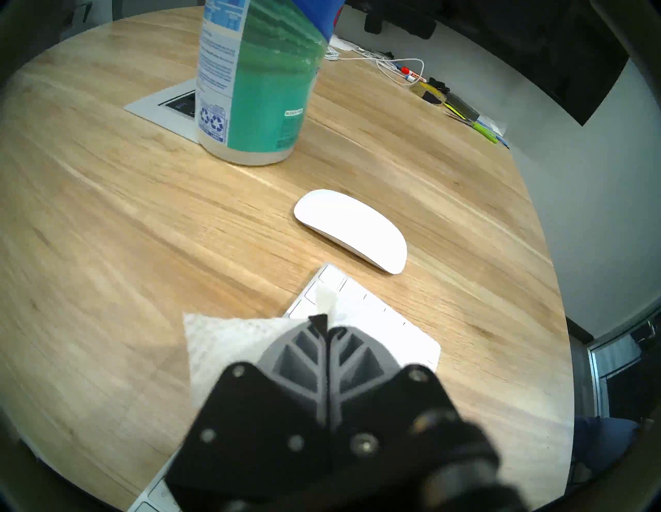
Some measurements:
* **point <181, 169> camera distance:** 8.4 inches
* **depth of point <204, 278>:** 6.5 inches
* **point <359, 256> to the disinfecting wipe at <228, 343> dist:** 5.2 inches
